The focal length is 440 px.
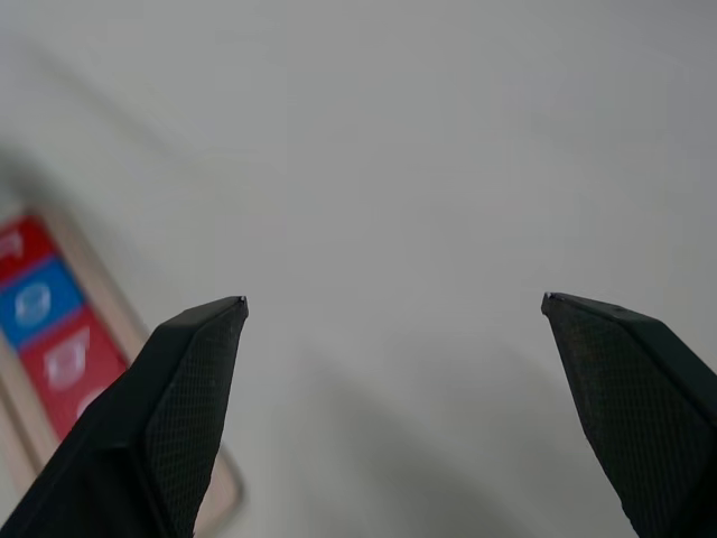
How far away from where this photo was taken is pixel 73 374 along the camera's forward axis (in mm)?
184

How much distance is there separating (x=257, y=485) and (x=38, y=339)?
119 millimetres

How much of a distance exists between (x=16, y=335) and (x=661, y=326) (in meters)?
0.233

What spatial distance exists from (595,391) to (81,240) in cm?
23.5

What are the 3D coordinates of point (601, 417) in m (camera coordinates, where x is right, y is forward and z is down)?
(0.045, 0.080, 0.027)

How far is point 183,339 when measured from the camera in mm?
72

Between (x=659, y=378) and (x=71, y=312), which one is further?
(x=71, y=312)

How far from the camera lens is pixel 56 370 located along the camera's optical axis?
18.5 centimetres

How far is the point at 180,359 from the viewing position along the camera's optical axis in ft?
0.223

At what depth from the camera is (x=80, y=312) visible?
0.200 meters

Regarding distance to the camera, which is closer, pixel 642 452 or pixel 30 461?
pixel 642 452

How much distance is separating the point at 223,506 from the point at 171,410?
0.116 metres

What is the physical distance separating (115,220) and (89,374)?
8.5cm

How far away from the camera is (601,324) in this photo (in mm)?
81

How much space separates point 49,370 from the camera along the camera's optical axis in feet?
0.605

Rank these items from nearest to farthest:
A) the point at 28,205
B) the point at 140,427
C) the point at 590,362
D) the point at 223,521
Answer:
the point at 140,427, the point at 590,362, the point at 223,521, the point at 28,205

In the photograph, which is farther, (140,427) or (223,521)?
(223,521)

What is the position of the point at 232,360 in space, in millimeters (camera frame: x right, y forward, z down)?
(-26, 96, 20)

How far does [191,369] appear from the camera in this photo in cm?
7.0

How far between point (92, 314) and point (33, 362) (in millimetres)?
29

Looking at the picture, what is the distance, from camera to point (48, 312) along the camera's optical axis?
0.652 feet

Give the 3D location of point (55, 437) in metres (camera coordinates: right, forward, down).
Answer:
(-0.116, 0.171, 0.066)

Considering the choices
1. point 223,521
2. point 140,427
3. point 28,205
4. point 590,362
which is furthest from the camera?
point 28,205
